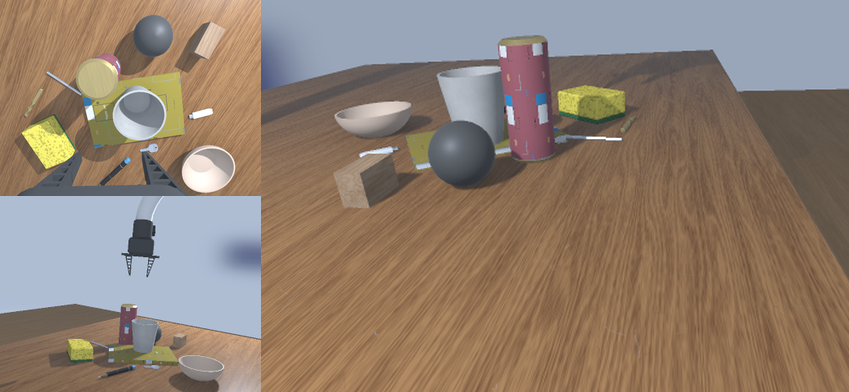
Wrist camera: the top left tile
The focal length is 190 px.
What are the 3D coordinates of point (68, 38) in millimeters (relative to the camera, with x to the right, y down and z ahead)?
(-113, -110, 345)

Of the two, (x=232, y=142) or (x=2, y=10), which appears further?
(x=232, y=142)

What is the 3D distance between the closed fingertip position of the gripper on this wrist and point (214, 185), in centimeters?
35.2

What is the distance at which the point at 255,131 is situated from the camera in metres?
0.404

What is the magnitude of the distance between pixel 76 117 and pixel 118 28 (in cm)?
19.4

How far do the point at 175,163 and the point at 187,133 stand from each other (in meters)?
0.078

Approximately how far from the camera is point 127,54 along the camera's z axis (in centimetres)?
35.5

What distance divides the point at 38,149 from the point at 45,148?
15 millimetres

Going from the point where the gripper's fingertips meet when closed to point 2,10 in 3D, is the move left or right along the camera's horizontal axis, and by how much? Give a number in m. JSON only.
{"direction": "left", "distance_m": 0.210}

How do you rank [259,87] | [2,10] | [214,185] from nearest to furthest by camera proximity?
1. [2,10]
2. [259,87]
3. [214,185]

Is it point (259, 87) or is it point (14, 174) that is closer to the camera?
point (259, 87)

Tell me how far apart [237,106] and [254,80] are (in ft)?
0.197

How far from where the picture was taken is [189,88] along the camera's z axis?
37.6 cm

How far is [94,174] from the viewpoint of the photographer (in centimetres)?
42.7

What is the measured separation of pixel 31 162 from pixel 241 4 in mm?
526

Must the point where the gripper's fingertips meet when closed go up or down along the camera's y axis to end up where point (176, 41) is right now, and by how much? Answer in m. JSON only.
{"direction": "up", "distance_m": 0.153}

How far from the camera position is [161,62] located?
36.0 cm

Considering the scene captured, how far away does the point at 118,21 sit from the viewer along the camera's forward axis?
1.112ft

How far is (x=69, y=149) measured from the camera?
381mm

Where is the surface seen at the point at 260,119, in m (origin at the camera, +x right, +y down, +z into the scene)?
(0.274, 0.046, 0.397)

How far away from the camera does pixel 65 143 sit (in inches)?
14.79

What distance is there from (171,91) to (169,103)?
2.5cm

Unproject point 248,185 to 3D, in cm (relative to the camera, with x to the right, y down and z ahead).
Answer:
(27.8, 20.7, 44.3)

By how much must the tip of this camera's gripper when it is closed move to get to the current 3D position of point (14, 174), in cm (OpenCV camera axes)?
(-24.5, 12.6, 27.0)

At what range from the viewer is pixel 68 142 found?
0.390 metres

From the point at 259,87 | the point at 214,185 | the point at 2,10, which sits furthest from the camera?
the point at 214,185

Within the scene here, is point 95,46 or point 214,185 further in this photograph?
point 214,185
